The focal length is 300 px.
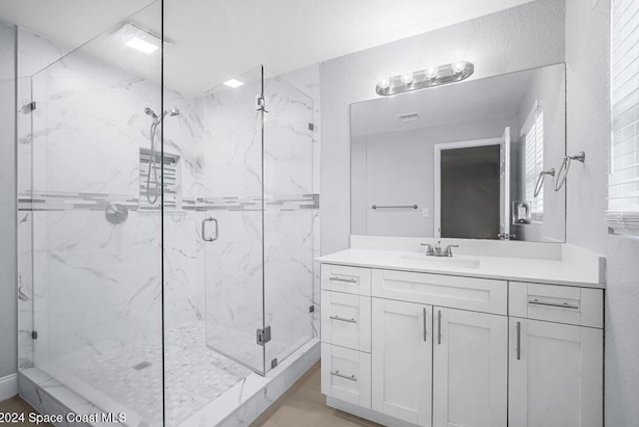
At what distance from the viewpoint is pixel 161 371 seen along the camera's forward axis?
1.31 meters

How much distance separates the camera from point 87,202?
61.6 inches

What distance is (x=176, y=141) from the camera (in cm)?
294

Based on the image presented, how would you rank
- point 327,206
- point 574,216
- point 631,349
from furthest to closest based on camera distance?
point 327,206
point 574,216
point 631,349

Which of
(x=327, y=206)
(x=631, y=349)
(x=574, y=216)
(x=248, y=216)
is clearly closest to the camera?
(x=631, y=349)

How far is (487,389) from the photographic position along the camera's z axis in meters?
1.39

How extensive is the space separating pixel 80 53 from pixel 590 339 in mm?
2827

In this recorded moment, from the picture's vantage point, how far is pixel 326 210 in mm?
2528

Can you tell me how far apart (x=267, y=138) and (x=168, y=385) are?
1786 millimetres

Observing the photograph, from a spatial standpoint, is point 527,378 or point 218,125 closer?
point 527,378

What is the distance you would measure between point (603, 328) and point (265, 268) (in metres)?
1.78

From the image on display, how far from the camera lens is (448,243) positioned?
2052 millimetres

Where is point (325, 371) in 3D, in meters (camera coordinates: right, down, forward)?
(0.04, 0.98, 1.82)

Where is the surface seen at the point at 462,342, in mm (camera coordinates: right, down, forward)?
(704, 633, 1456)

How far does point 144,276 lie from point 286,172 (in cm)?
126

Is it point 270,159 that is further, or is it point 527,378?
point 270,159

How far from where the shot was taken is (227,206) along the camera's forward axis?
2211mm

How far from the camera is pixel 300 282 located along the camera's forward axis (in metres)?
2.49

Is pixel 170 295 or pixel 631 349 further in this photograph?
pixel 170 295

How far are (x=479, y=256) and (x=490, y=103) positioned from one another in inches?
39.2

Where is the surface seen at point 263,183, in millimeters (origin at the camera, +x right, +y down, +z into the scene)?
(-400, -214, 2107)

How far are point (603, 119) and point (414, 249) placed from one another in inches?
48.9

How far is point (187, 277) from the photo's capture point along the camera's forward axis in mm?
2795
